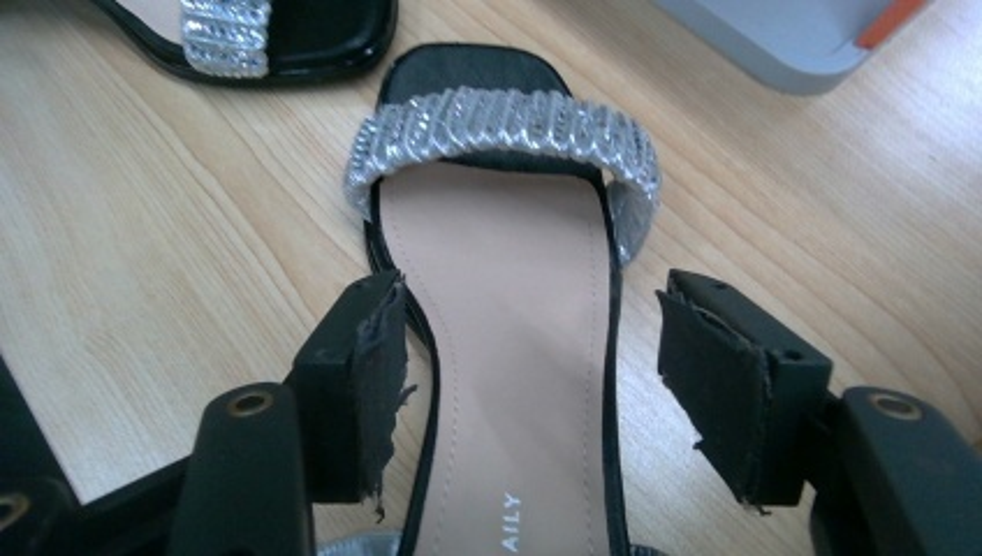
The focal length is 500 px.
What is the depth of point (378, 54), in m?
0.204
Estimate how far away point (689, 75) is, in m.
0.212
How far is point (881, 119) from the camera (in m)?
0.204
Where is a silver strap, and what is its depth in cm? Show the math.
Pixel: (214, 40)
Opposite edges: (184, 39), (267, 39)
Span in pixels = 267 - 184 = 83 px
Physical span ~ 3.0 cm
Distance = focal length * physical span / span in pixels = 500 * 3.0 / 83 = 18.1 cm
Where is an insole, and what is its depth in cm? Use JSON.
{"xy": [496, 235], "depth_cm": 17.0}
